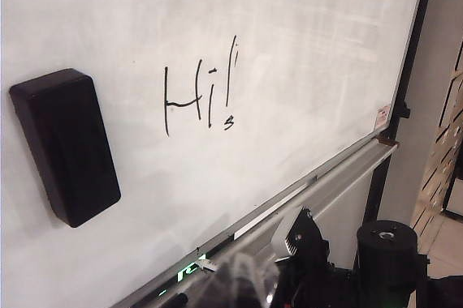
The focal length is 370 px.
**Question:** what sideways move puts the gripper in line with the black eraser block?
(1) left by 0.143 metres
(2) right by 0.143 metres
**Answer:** (1)

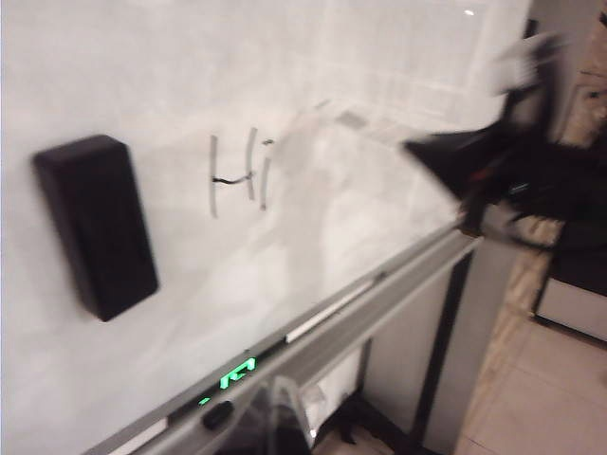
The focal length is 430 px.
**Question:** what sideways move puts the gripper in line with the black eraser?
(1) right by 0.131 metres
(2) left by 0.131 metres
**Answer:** (2)

